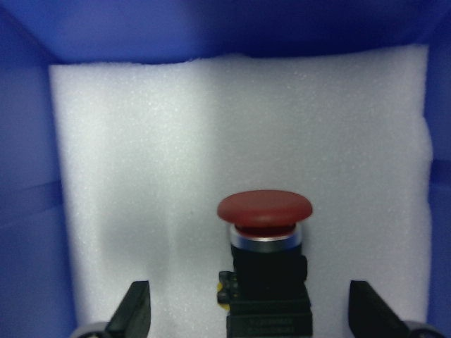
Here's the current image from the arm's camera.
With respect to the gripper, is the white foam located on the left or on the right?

Left

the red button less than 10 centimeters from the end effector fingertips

Yep

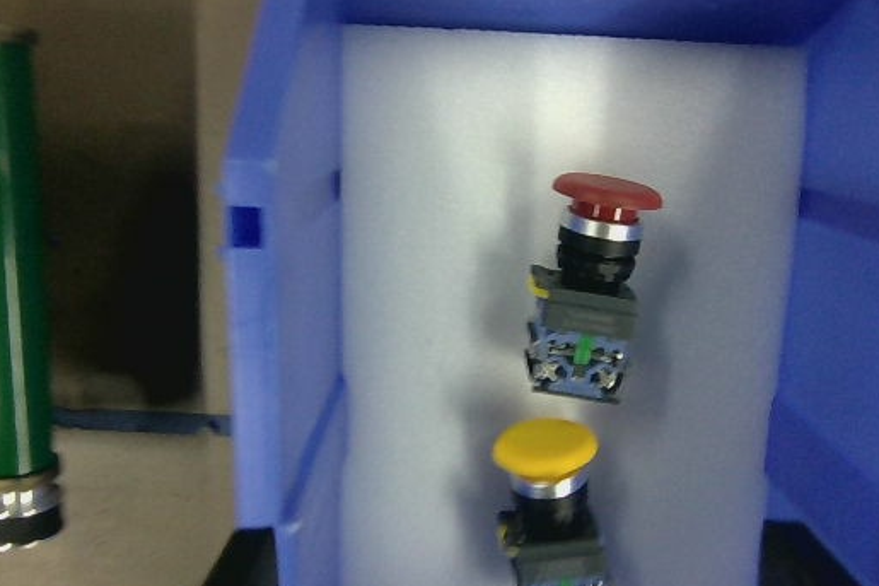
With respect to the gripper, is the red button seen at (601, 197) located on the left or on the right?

Right

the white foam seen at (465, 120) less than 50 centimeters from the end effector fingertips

Yep

